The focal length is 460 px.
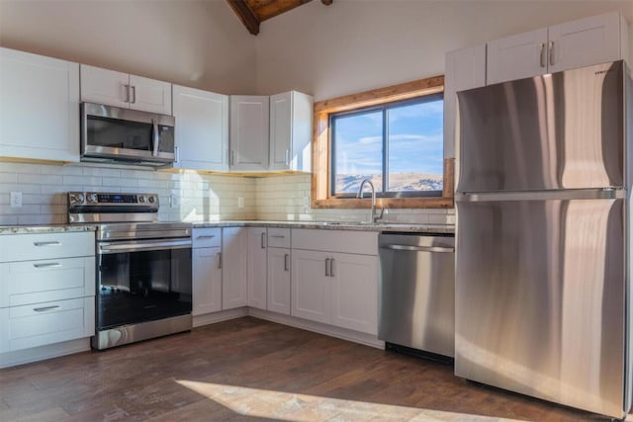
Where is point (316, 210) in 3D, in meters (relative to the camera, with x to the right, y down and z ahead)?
(0.00, -0.01, 4.40)

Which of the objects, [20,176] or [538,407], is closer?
[538,407]

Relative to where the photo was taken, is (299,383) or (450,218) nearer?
(299,383)

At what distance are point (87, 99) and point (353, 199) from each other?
2.26m

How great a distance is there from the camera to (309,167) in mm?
4371

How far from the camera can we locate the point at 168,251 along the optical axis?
3.57m

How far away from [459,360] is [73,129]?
9.88 ft

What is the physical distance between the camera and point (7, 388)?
2.52 meters

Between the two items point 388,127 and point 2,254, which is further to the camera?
point 388,127

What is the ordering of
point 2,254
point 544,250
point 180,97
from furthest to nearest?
point 180,97 > point 2,254 > point 544,250

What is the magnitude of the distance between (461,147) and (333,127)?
200cm

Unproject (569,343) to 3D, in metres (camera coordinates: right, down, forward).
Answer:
(1.22, 0.64, 2.22)

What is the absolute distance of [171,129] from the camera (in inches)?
151

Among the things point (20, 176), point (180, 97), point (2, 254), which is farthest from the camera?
point (180, 97)

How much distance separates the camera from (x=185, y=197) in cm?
434

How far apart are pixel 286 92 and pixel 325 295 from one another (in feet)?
6.58

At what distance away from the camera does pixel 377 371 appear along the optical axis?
2807 millimetres

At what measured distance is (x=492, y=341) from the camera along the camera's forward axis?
2.49 meters

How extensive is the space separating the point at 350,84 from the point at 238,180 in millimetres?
1543

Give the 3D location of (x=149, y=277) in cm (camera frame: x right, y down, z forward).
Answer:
(-124, 49, 344)

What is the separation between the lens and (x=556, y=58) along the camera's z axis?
2641 millimetres

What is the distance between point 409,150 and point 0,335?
3.16 meters

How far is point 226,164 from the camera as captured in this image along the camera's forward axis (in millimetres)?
4328
